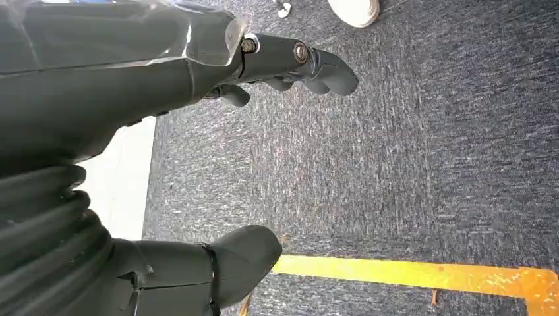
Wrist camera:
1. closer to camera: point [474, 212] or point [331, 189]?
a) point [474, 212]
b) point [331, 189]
a) point [474, 212]
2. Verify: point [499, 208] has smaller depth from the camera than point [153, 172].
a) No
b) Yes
b) Yes
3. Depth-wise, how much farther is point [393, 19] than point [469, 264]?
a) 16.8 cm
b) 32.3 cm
a) 16.8 cm
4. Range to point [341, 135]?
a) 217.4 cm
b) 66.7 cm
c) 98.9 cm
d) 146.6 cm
b) 66.7 cm
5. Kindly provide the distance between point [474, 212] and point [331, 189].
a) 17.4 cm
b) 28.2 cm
b) 28.2 cm
